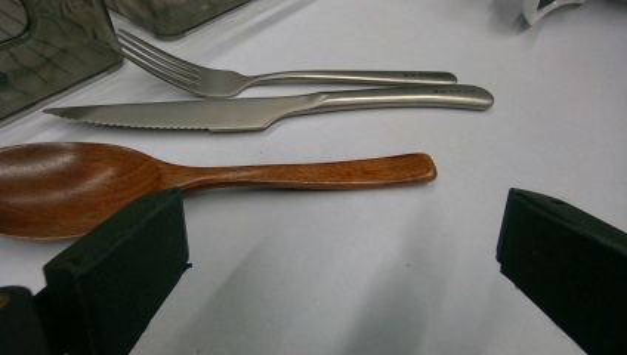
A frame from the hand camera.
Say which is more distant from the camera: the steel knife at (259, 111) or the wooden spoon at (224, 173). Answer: The steel knife.
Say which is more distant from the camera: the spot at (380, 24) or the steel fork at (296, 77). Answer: The spot at (380, 24).
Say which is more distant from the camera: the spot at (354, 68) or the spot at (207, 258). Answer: The spot at (354, 68).
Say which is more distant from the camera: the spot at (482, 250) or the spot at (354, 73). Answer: The spot at (354, 73).
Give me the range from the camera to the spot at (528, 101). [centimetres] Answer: 20.1cm.
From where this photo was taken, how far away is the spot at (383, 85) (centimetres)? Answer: 19.0cm.
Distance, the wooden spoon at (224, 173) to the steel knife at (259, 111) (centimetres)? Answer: 4.7cm.
